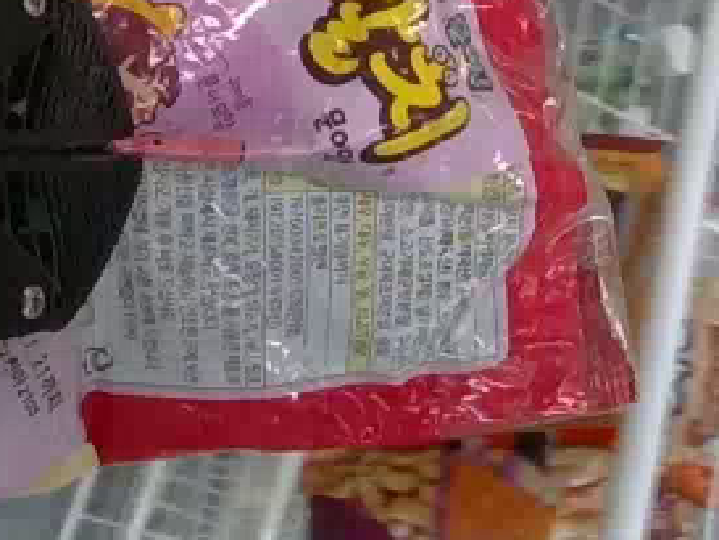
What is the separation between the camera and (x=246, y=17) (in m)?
0.20

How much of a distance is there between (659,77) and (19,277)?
704 millimetres

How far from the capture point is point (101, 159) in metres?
0.17

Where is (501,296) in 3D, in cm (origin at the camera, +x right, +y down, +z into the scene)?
(3.1, 0.5, 22.3)

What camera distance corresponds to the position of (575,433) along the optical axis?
1.455ft

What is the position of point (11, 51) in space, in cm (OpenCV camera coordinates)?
(-4.8, -3.1, 14.7)

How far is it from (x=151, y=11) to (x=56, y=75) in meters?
0.05

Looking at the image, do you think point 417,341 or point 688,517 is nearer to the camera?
point 417,341

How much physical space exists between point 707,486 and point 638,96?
38.5cm

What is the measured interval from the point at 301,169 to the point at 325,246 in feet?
0.05

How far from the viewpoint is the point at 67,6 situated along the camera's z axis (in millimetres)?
159

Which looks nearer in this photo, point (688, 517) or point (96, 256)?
point (96, 256)

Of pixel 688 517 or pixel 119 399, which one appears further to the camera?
pixel 688 517

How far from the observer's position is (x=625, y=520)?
10.80 inches

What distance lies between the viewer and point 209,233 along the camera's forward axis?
0.20m

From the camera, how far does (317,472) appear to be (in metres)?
0.51

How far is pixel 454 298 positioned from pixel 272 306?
3.8cm

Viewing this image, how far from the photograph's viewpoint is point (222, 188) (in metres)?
0.20

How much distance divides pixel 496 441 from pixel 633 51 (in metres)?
0.45

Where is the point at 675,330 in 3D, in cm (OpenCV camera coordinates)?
(8.8, 1.7, 28.6)

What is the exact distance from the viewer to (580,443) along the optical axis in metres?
0.44
